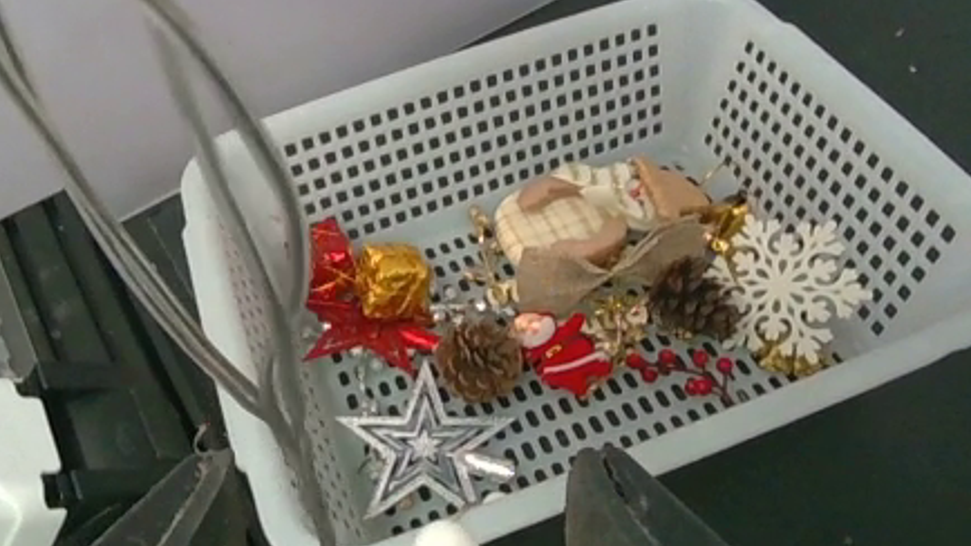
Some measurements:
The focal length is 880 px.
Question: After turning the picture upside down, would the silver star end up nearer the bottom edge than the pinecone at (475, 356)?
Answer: No.

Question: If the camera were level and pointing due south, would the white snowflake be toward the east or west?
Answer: West.

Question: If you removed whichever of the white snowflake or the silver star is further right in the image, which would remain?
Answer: The silver star.

